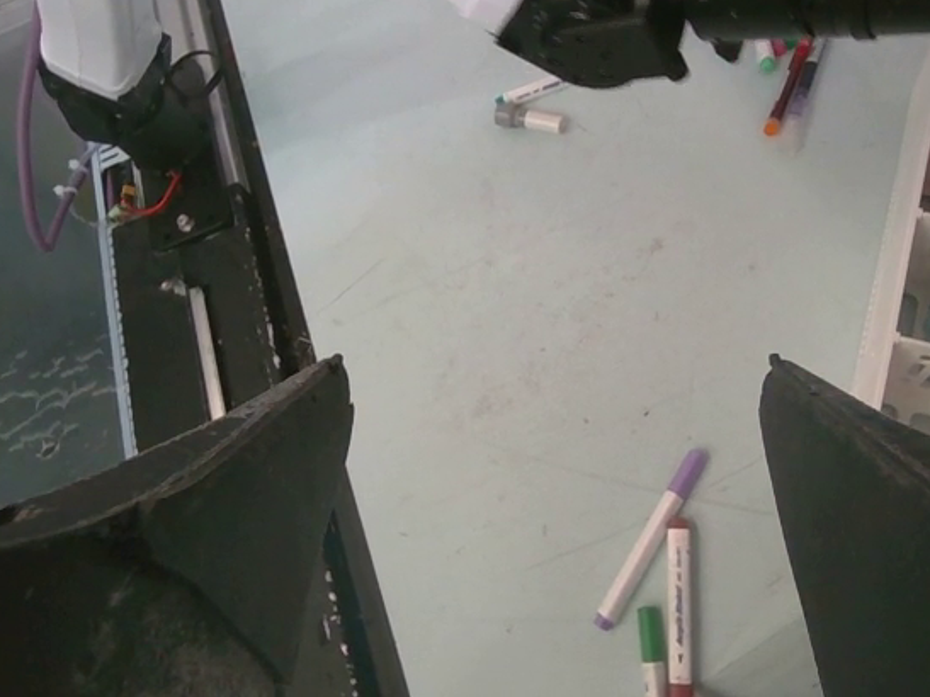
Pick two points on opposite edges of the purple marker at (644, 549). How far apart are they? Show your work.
True size: about 12.5 cm
Opposite edges: (600, 628), (701, 451)
Apparent size = sqrt((701 - 600)^2 + (628 - 451)^2) = 204 px
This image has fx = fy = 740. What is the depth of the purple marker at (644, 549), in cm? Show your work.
Depth = focal length * true size / apparent size = 740 * 12.5 / 204 = 45.3 cm
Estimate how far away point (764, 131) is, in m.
0.57
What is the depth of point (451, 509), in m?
0.49
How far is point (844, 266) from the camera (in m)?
0.52
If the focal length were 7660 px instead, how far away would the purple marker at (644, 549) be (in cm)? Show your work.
Depth = focal length * true size / apparent size = 7660 * 12.5 / 204 = 469.4 cm
